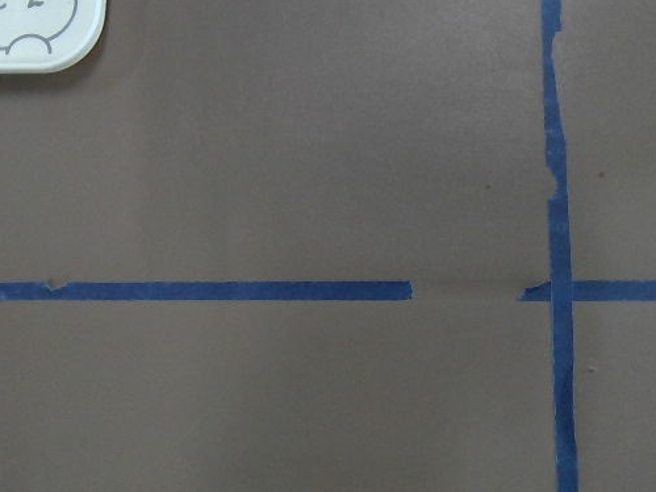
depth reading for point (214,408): 314 millimeters.
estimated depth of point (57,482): 323 millimeters.
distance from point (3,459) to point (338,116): 255 millimeters.
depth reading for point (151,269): 326 millimeters.
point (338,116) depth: 320 millimeters.
